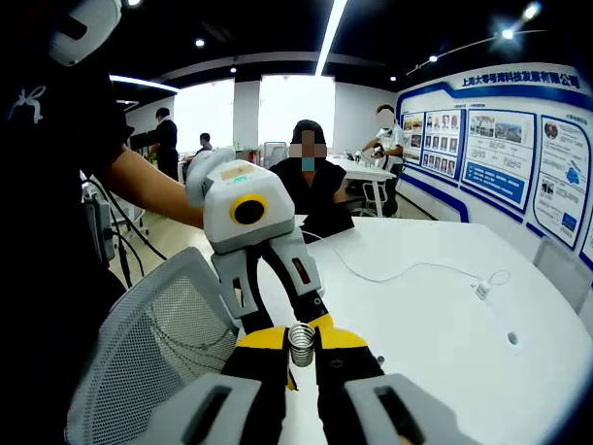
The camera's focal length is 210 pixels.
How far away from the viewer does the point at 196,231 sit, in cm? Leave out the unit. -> 246.2
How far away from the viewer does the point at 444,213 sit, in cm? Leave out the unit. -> 265.0
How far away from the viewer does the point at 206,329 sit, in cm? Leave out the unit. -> 29.4
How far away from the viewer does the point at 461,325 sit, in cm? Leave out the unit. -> 28.7
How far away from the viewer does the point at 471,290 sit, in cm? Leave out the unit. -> 38.4
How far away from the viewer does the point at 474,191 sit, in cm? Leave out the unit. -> 191.4
